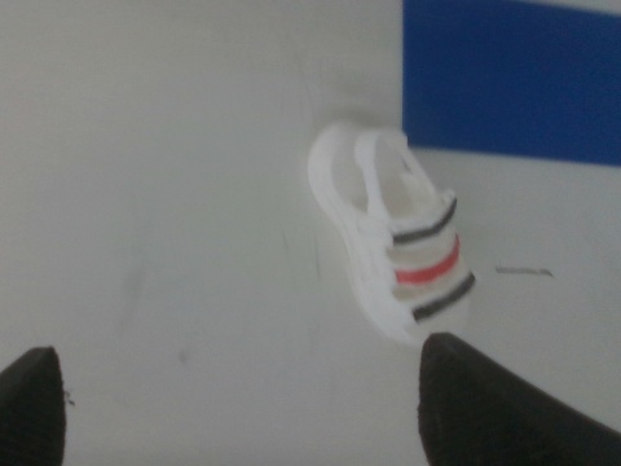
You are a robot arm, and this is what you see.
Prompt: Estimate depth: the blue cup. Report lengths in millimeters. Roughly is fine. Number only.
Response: no blue cup in this image

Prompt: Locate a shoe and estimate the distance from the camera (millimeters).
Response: <396, 240>, 286 millimetres

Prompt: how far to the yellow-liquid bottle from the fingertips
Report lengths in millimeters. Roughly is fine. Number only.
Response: yellow-liquid bottle not visible

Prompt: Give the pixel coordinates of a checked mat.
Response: no checked mat visible

